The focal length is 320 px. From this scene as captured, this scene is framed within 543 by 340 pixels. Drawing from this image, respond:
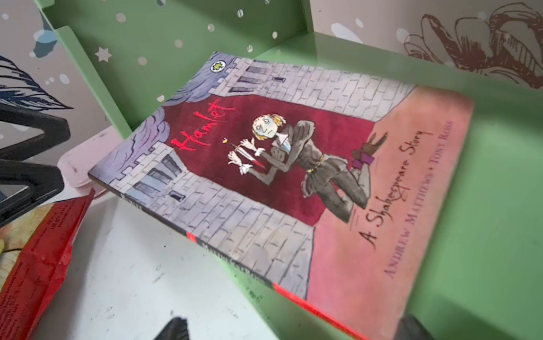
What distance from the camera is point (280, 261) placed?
0.134m

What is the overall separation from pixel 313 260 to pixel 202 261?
202mm

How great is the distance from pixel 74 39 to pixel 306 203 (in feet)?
0.564

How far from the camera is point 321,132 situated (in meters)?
0.179

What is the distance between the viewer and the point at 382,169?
5.93 inches

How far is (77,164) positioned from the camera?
0.417 metres

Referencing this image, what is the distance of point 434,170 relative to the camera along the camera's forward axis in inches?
5.59

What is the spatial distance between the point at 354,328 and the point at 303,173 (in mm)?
74

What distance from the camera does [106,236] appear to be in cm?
36.1

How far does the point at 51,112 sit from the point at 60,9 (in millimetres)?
389

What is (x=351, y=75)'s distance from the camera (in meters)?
0.198

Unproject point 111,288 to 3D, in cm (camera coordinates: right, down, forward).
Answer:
(-14.6, 10.1, 31.3)

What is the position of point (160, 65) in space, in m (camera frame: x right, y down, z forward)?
(-0.082, -0.074, 0.241)

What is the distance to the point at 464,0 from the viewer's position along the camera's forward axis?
12.79 inches

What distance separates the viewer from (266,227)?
14.8 centimetres

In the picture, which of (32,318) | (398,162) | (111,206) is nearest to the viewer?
(398,162)

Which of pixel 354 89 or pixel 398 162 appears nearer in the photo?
pixel 398 162

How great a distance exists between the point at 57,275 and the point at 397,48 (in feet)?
1.485

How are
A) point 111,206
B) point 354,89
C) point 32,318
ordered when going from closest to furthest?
point 354,89, point 32,318, point 111,206

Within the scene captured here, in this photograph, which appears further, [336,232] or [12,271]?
[12,271]

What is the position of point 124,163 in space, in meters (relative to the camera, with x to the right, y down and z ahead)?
(-0.092, -0.005, 0.209)

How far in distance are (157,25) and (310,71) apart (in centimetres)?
11.4

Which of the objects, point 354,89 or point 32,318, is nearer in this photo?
point 354,89
